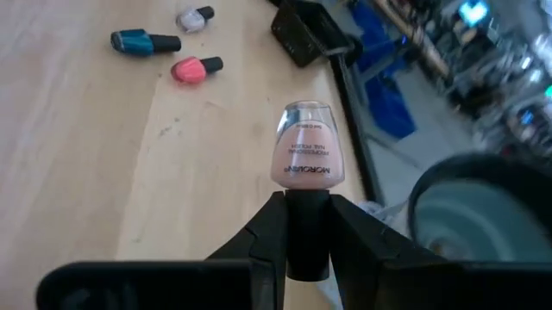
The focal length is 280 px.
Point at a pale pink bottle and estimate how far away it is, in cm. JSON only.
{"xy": [307, 158], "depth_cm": 9.6}
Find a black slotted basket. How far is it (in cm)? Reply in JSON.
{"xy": [307, 33], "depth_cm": 41.7}
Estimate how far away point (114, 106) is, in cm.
21.6
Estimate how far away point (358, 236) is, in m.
0.069
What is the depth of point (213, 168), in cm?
25.1
